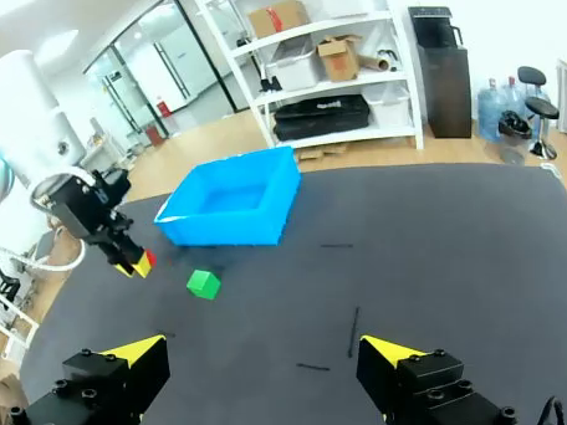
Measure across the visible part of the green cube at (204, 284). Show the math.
True size ≈ 4.6 cm
Opposite edges: (190, 277), (218, 291)
Size in the image = sqrt((218 - 190)^2 + (291 - 277)^2) = 31 px
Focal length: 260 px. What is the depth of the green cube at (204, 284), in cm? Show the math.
Depth = focal length * true size / size in the image = 260 * 4.6 / 31 = 38.6 cm
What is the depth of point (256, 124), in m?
2.746
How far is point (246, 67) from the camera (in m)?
2.855
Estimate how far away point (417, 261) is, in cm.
28.4
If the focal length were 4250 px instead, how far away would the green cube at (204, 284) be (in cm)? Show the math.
Depth = focal length * true size / size in the image = 4250 * 4.6 / 31 = 630.6 cm
